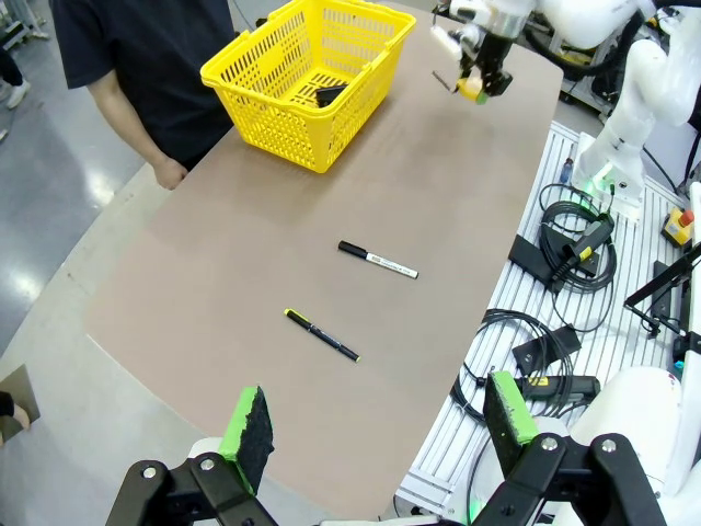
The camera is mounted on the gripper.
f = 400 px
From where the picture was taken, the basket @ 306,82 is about eighty-two centimetres away.
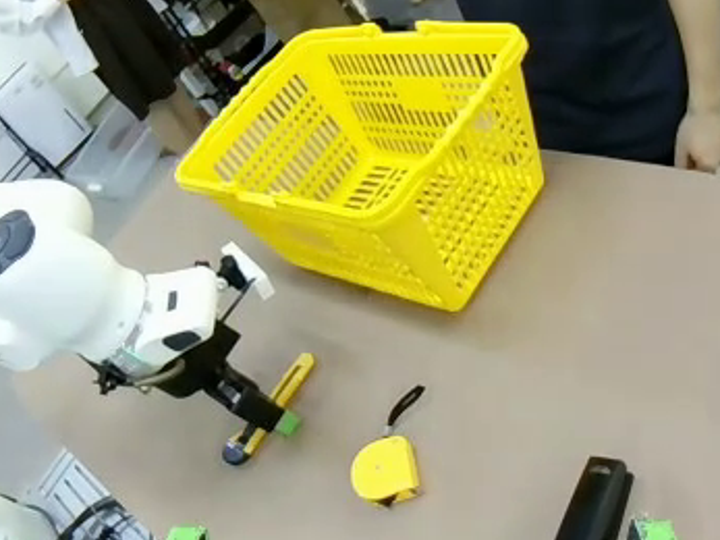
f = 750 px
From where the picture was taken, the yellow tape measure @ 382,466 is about sixty-five centimetres away.
